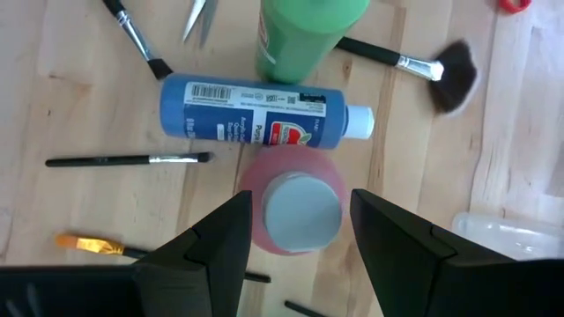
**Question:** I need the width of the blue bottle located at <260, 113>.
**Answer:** roughly 44 mm

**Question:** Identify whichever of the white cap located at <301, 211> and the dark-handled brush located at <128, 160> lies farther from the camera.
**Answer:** the dark-handled brush

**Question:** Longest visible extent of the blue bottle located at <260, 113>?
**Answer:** roughly 163 mm

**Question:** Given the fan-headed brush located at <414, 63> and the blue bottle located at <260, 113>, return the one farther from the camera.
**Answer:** the fan-headed brush

